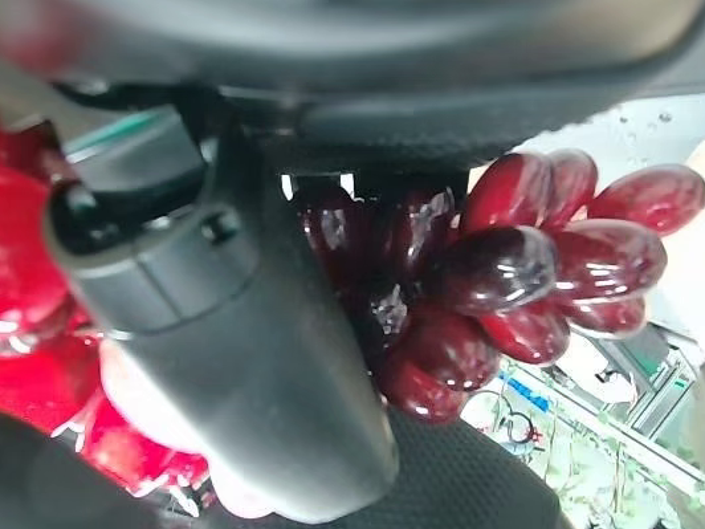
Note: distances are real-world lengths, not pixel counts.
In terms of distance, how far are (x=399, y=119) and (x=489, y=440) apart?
12.8 centimetres

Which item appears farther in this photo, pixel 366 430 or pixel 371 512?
pixel 371 512

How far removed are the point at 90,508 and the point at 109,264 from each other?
3.6 cm

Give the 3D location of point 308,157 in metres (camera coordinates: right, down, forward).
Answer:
(-0.009, -0.022, 0.081)

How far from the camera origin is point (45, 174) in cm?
7.0

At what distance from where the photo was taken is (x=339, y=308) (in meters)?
0.077

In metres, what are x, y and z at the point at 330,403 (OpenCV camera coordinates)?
(-0.004, 0.025, 0.071)

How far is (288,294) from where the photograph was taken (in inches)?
2.37

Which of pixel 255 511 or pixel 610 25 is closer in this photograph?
pixel 610 25

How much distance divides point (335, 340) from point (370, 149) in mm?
37

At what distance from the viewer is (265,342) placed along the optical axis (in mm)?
60

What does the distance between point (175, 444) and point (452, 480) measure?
91 mm

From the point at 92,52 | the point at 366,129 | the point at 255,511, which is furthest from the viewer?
the point at 255,511

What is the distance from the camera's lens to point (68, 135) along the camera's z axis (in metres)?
0.049

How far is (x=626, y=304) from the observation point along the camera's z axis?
9.3 centimetres

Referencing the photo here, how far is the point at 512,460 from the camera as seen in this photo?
0.141m

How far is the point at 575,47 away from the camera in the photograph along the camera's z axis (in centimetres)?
5.0
